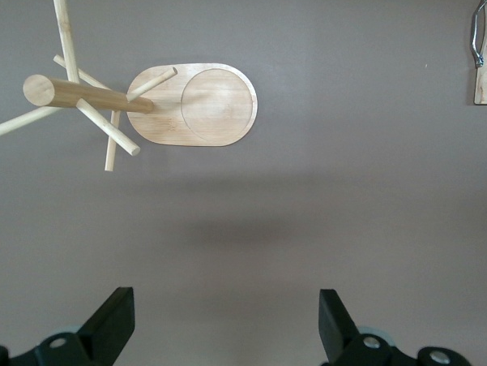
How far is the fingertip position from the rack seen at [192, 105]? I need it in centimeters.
The fingertips are 41.3 centimeters from the rack seen at [192, 105].
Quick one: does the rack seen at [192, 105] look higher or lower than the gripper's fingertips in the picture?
In the picture, the rack seen at [192, 105] appears higher than the gripper's fingertips.
